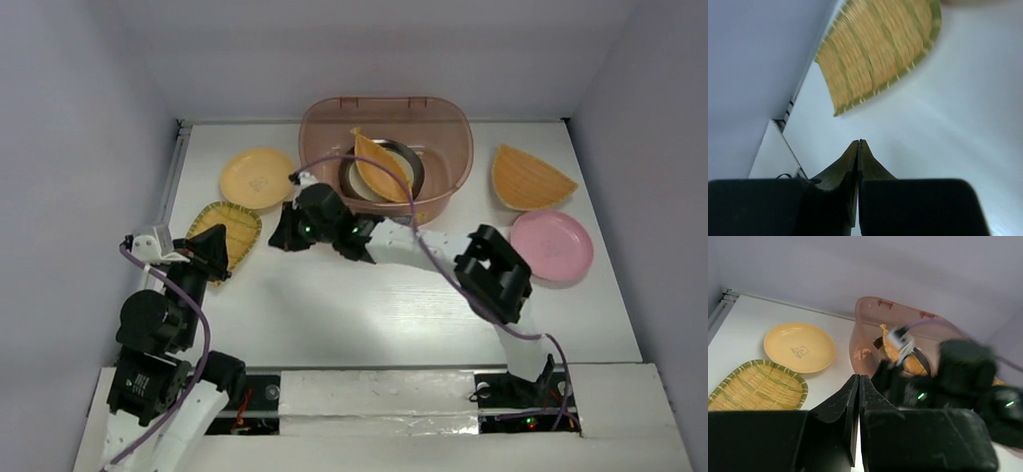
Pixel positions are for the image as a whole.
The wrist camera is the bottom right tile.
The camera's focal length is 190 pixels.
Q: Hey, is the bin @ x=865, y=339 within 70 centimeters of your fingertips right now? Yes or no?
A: Yes.
